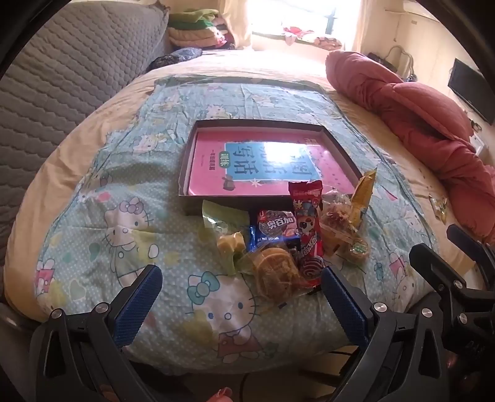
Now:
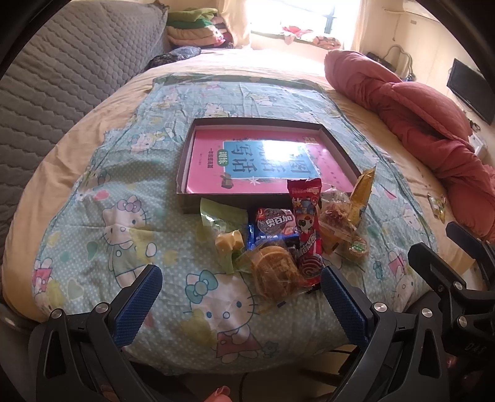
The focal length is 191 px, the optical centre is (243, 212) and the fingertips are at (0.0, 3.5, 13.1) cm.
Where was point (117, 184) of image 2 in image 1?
[119, 186]
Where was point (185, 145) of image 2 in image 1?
[187, 147]
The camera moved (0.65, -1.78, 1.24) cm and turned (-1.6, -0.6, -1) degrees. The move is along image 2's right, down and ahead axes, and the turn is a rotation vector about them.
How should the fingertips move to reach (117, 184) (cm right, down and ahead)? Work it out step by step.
Match in image 1: (119, 186)
Lens distortion: too large to triangulate
Depth ≈ 27.2 cm
Right of the camera ≈ -21.4 cm
Down from the camera ≈ -4.7 cm
Offset = (right, down, depth) − fingertips = (-21.4, -4.7, 27.2) − (0.0, 3.5, 13.1) = (-21.4, -8.2, 14.1) cm
Between the fingers? no
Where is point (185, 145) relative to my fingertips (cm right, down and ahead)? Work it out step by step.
Match in image 1: (187, 147)
Lens distortion: small
Corrected for the turn = (187, 147) rotated by (1.6, 0.6, 1) degrees = (190, 140)
Shift in x = 190 − 185 = 5 px, too small to triangulate
Depth ≈ 30.0 cm
Right of the camera ≈ -9.9 cm
Down from the camera ≈ -11.3 cm
Offset = (right, down, depth) − fingertips = (-9.9, -11.3, 30.0) − (0.0, 3.5, 13.1) = (-9.9, -14.8, 16.9) cm
Between the fingers? no
